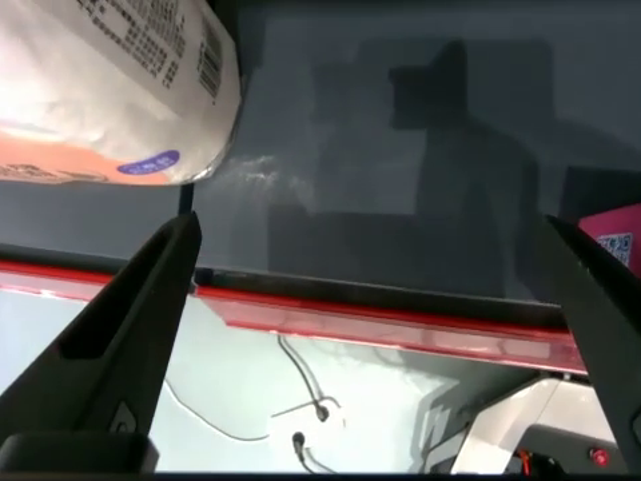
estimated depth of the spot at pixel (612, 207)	162mm
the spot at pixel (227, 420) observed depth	1169mm
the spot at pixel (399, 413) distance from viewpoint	1058mm
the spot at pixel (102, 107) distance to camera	136mm
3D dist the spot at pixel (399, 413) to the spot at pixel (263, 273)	985mm
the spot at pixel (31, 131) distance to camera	143mm
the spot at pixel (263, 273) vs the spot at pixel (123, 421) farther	The spot at pixel (263, 273)
